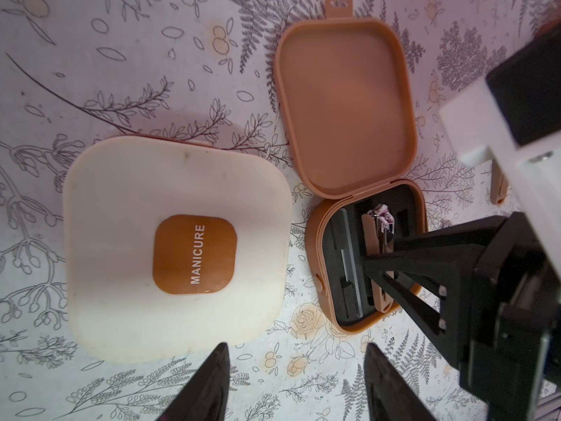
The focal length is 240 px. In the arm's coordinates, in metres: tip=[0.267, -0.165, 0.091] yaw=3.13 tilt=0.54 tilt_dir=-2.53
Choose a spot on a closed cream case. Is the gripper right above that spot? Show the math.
Closed cream case: at (175, 251)
Spot straight below the gripper: (262, 293)
Gap right in the picture: about -0.044 m
Gap up in the picture: about 0.030 m
Picture right, in the arm's axes = (cos(yaw), sin(yaw)) = (cos(3.13), sin(3.13)) = (-1.000, 0.012)
Picture up, in the arm's axes = (-sin(yaw), cos(yaw)) = (-0.012, -1.000)
Move = gap right * picture right + gap up * picture up = -0.044 * (-1.000, 0.012) + 0.030 * (-0.012, -1.000) = (0.044, -0.031) m
New position = tip + move = (0.267, -0.165) + (0.044, -0.031) = (0.311, -0.196) m
Length of the move = sqrt(0.044^2 + (-0.031)^2) = 0.054 m
Lined up (within 0.02 m)? 0.054 >= 0.02, so no
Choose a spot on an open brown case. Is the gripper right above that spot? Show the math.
Open brown case: at (336, 276)
Spot straight below the gripper: (262, 293)
Gap right in the picture: about 0.058 m
Gap up in the picture: about -0.004 m
Picture right, in the arm's axes = (cos(yaw), sin(yaw)) = (cos(3.13), sin(3.13)) = (-1.000, 0.012)
Picture up, in the arm's axes = (-sin(yaw), cos(yaw)) = (-0.012, -1.000)
Move = gap right * picture right + gap up * picture up = 0.058 * (-1.000, 0.012) + (-0.004) * (-0.012, -1.000) = (-0.058, 0.005) m
New position = tip + move = (0.267, -0.165) + (-0.058, 0.005) = (0.209, -0.160) m
Length of the move = sqrt((-0.058)^2 + 0.005^2) = 0.058 m
Lined up (within 0.02 m)? 0.058 >= 0.02, so no
